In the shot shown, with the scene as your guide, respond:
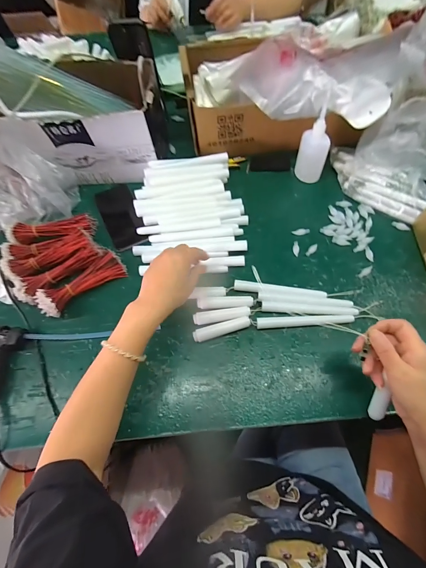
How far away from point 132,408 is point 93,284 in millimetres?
217

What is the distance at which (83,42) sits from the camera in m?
0.721

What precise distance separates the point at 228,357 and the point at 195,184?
33.3 cm

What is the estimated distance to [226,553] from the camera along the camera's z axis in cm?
22.7

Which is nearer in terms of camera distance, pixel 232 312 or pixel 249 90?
pixel 232 312

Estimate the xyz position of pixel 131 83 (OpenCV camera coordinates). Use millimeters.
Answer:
(-155, -386, 572)

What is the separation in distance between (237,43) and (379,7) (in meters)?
0.464

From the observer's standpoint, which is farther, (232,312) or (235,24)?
(235,24)

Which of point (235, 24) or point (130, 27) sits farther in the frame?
point (235, 24)

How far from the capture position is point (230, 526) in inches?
10.87

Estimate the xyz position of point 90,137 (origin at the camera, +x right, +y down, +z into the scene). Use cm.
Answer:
(-21.1, -25.2, 50.9)

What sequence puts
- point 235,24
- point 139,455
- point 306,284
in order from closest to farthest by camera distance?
point 306,284 → point 235,24 → point 139,455

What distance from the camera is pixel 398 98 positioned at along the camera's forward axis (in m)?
0.490

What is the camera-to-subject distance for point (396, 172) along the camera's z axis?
50.1 cm

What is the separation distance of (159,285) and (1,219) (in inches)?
14.38

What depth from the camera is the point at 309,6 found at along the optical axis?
1965 millimetres

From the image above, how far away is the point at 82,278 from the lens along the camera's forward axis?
0.467 m

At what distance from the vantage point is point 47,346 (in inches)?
17.03

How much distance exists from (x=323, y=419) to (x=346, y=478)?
0.801 feet

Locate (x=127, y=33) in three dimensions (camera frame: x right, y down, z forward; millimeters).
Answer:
(-154, -456, 550)

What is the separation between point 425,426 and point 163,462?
0.893 meters

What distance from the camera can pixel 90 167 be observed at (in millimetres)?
577

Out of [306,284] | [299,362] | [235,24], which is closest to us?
[299,362]
